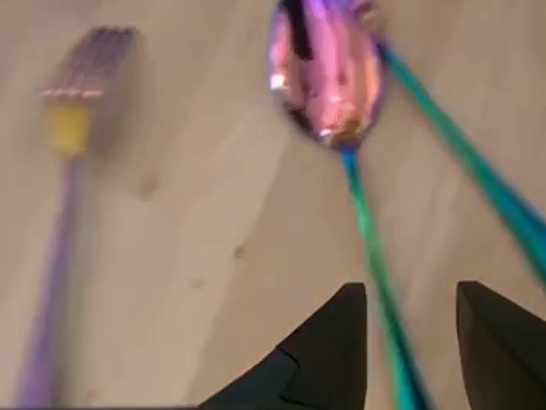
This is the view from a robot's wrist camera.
How far is the pink-bowled spoon @ (329, 64) from me, looking through this camera? Tell me briefly.
20.1 centimetres or so.

At what distance from the camera does pixel (252, 214) appear? Tell me briefly.
About 21.7 centimetres from the camera.

I'm trying to tell which is farther from the camera, pixel (467, 187) or pixel (65, 306). Tell me briefly.
pixel (65, 306)

Along the viewing direction, how far away is pixel (459, 18)? Answer in a sentence.
Pixel (459, 18) sits about 20.3 centimetres away.

In this photo, does pixel (361, 73) lie less than 40 centimetres from the point the shot was taken from? Yes or no?
yes

Next, the distance between pixel (252, 214) and the pink-bowled spoon @ (329, 64). Tell me briefly.
approx 6.8 centimetres

